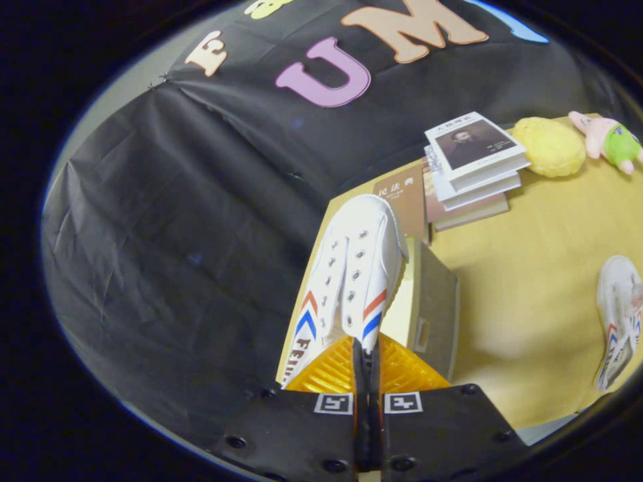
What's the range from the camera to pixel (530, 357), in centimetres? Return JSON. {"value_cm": 15.5}
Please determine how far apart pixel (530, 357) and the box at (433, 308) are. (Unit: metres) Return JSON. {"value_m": 0.194}
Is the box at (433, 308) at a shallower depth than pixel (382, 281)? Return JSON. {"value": false}
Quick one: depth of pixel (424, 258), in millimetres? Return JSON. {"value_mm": 234}
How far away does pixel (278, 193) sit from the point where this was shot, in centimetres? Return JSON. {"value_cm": 96.9}
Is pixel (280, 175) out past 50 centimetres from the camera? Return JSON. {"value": true}
